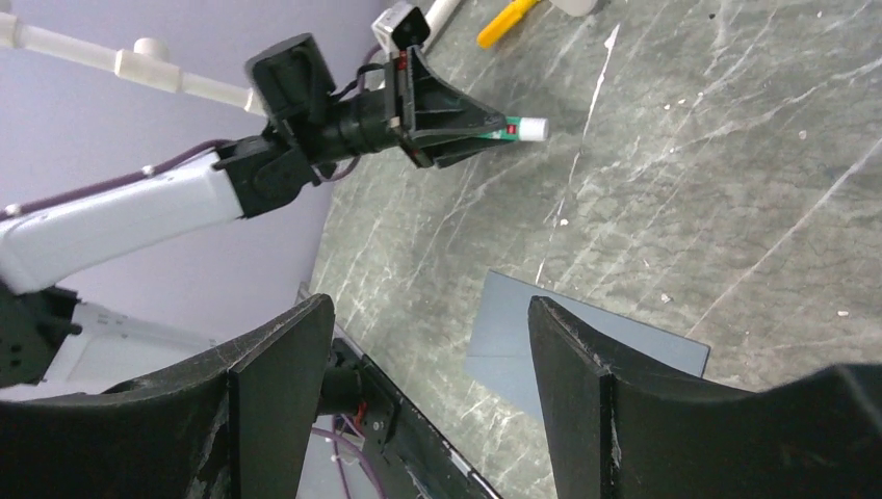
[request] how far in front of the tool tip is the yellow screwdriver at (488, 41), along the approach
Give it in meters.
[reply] 0.413
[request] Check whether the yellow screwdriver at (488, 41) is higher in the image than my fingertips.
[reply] yes
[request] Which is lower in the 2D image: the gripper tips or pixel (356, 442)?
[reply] pixel (356, 442)
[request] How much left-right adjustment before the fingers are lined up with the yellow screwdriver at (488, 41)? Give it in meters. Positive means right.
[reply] 0.047
